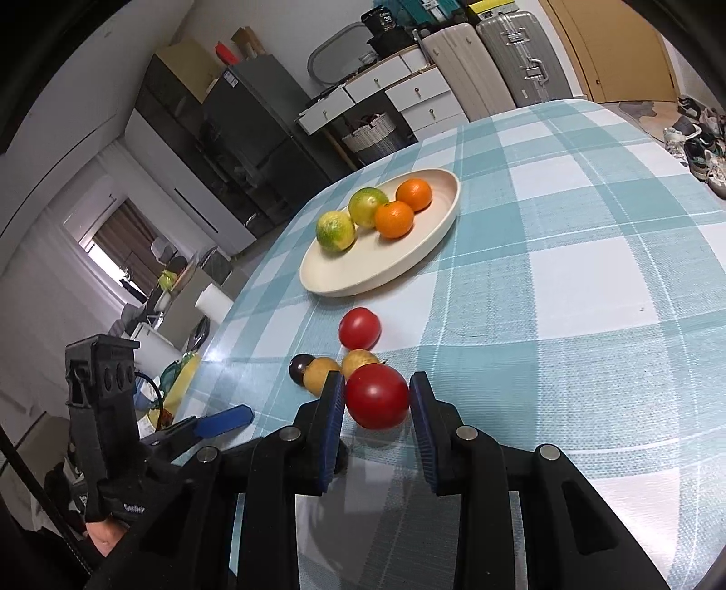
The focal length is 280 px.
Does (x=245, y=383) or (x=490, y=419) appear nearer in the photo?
(x=490, y=419)

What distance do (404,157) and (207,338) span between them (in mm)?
781

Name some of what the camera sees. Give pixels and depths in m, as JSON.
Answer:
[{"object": "red tomato", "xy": [378, 396], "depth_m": 0.107}, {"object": "plate", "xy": [363, 282], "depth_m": 0.220}]

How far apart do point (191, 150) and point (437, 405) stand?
2945mm

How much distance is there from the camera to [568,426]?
0.10 meters

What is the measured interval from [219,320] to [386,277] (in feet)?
1.81

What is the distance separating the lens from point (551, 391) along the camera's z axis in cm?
11.2

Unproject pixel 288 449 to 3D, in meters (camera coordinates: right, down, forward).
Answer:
(-0.025, 0.038, 0.069)

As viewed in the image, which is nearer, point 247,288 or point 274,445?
point 274,445

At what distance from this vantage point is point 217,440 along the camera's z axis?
24.0cm

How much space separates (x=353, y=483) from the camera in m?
0.14

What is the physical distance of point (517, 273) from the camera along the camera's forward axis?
0.17 meters

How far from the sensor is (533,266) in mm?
163

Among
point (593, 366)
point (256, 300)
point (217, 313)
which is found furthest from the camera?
point (217, 313)

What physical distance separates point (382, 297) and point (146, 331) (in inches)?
33.53

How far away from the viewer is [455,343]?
16.4 centimetres

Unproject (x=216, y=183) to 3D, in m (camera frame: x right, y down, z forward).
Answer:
(-1.547, -1.270, 2.156)

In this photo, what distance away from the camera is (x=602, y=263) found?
130mm
